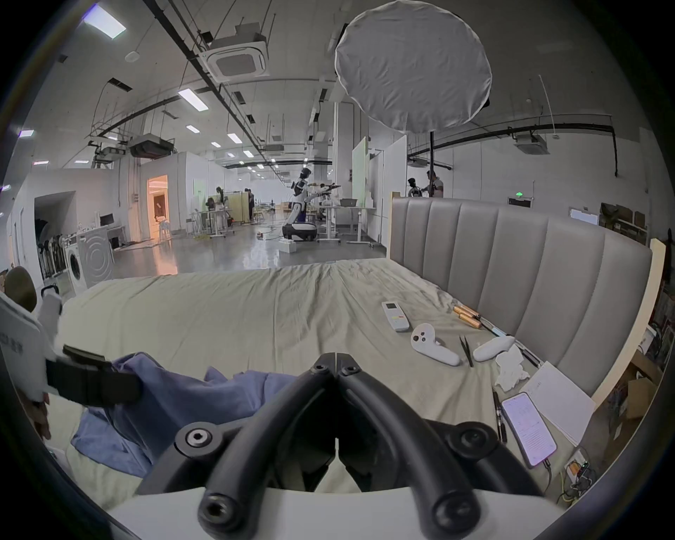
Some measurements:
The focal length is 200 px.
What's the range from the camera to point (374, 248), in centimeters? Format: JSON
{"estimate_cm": 363.0}

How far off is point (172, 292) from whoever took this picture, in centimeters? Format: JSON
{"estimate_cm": 65.1}

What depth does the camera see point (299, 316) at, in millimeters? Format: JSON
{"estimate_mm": 556}

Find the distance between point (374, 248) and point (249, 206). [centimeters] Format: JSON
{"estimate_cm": 498.0}

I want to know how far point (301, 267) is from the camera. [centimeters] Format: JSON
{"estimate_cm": 98.2}

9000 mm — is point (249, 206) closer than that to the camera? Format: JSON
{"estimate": true}

